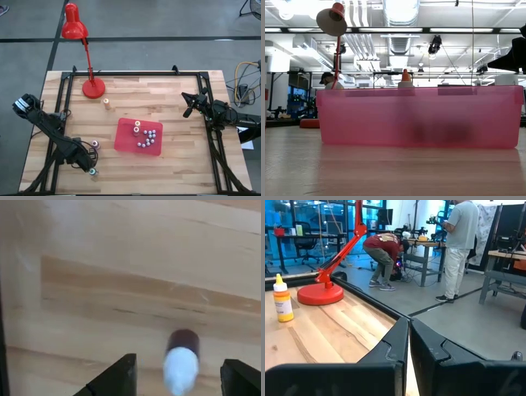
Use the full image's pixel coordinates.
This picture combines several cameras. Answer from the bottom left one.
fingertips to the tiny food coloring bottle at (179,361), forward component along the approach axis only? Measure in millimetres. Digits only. 31
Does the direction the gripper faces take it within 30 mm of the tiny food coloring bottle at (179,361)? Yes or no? Yes
